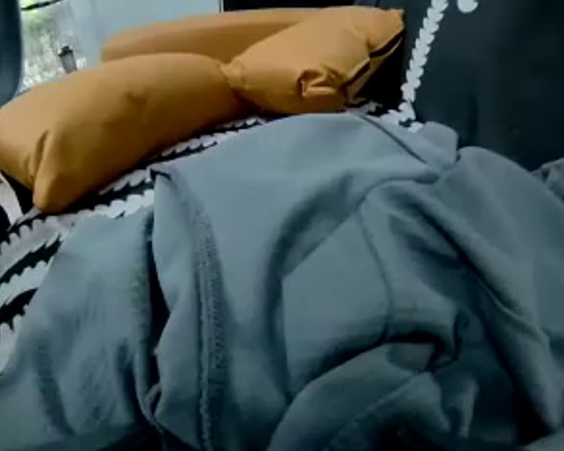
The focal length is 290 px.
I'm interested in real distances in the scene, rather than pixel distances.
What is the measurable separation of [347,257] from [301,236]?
0.020 metres

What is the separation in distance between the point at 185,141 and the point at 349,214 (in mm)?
288

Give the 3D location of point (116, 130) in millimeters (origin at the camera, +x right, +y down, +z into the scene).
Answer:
(-153, -95, 256)

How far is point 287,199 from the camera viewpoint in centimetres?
13.2

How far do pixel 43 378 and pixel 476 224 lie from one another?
0.202 m

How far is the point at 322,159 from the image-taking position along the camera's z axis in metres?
0.169

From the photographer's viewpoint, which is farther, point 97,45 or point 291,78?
point 97,45

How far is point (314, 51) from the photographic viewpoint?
33.5 centimetres

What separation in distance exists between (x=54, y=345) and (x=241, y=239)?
0.307 ft

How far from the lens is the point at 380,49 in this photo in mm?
412

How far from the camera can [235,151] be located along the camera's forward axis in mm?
170

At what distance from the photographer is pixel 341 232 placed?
0.116m

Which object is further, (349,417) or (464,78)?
(464,78)

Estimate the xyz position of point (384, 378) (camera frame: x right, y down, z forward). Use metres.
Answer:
(0.034, 0.049, 0.083)

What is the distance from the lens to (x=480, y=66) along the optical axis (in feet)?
1.016

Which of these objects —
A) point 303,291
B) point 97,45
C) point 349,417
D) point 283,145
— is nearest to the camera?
point 349,417

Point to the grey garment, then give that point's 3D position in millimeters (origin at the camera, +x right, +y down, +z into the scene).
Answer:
(372, 305), at (30, 25, 90)

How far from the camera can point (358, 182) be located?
0.143 metres
